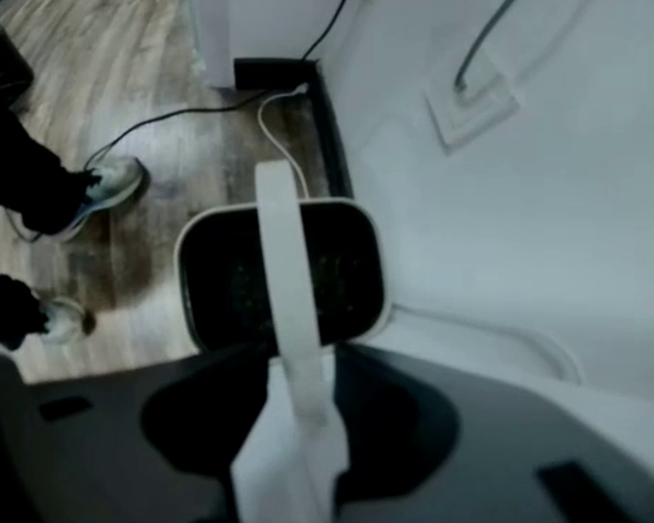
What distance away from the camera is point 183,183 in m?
0.38

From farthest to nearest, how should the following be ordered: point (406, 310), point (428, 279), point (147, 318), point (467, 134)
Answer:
point (147, 318)
point (406, 310)
point (428, 279)
point (467, 134)

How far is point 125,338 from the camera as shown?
0.34 meters

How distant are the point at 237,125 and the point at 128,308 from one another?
0.49 metres

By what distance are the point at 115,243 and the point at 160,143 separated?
25.7 centimetres

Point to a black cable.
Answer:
[330, 24]

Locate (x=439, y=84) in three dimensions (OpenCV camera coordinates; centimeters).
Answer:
(12.7, -18.4, 17.5)

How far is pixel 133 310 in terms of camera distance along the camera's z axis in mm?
346

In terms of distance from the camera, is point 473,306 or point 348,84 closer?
point 473,306

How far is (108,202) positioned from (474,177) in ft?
2.05

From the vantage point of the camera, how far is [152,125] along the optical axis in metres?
0.35

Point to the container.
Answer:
[221, 281]

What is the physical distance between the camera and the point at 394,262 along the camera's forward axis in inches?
12.83

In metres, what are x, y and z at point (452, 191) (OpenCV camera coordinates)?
(0.134, -0.071, 0.207)

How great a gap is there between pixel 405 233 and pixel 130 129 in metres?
0.65

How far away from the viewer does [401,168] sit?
0.889 feet

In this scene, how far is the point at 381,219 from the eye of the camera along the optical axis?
33.9 centimetres

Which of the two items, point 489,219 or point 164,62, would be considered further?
point 164,62

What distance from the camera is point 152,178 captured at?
35.9cm

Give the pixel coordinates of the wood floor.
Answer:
(125, 53)
